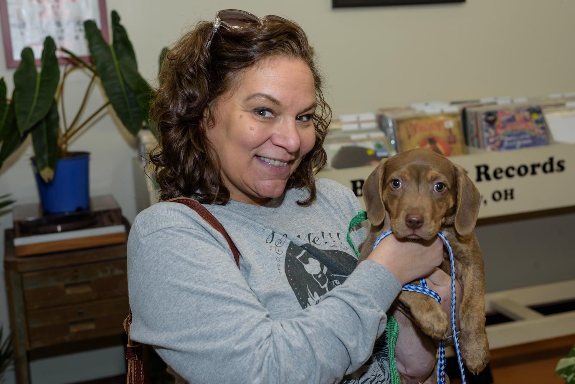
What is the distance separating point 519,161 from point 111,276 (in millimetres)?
2320

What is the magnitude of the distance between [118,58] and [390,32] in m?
1.84

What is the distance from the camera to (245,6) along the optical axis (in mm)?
3348

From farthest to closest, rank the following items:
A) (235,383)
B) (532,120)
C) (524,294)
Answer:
(524,294) → (532,120) → (235,383)

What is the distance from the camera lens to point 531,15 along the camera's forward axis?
3916mm

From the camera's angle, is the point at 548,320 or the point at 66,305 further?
the point at 548,320

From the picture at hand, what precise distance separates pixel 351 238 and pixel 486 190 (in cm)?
166

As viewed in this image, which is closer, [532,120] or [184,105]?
[184,105]

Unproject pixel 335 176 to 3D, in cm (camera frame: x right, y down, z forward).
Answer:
(25, -8, 279)

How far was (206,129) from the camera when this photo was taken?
145 centimetres

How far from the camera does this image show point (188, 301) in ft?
3.59

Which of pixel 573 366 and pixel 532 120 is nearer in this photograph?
pixel 573 366

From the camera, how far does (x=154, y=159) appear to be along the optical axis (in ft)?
5.05

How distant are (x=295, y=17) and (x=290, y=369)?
9.17 feet

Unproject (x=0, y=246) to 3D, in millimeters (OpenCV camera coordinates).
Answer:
(-1728, 328, 3232)

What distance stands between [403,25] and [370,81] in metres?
0.44

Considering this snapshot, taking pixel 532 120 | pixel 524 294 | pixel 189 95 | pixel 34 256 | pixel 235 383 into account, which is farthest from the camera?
pixel 524 294

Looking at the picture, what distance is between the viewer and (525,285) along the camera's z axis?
427 centimetres

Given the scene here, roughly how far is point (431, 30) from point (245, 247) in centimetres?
296

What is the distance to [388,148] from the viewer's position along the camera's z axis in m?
3.08

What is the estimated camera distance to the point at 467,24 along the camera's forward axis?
3.80 m

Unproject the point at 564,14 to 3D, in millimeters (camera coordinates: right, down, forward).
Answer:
(2052, -1320, 3977)

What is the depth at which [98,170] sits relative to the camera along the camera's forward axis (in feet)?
11.0
